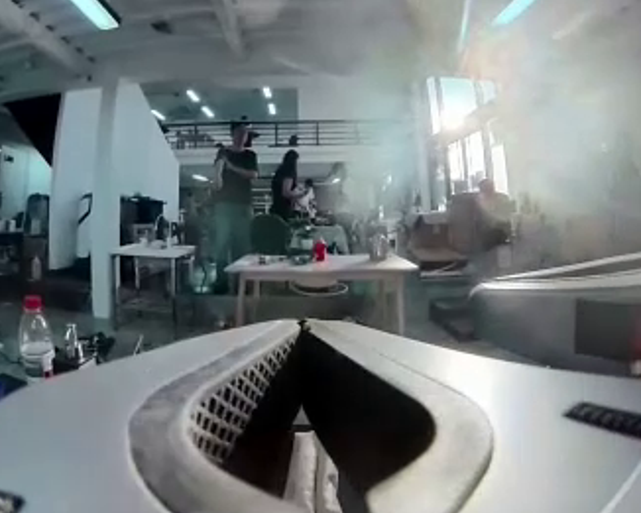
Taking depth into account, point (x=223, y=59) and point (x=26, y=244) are 3.63 m apart.
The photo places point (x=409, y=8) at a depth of 2.17 m.
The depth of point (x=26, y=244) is 3.03 m.
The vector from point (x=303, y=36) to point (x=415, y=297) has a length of 3.46 m.
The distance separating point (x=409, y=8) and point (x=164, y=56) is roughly 2.81 m.
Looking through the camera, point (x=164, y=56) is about 2.67 m away.
